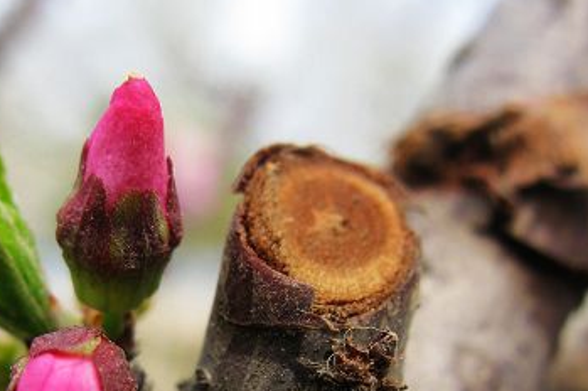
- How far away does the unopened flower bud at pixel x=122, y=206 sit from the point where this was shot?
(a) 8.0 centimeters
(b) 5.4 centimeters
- a
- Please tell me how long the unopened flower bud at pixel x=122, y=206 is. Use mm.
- 15 millimeters
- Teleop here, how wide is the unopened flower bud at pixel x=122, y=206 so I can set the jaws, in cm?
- 0.7 centimeters
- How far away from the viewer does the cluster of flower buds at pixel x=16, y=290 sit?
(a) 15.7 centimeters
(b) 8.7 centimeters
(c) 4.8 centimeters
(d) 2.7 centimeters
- b
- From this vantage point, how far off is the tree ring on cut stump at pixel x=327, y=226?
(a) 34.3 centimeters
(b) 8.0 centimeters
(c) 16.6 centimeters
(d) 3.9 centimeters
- b
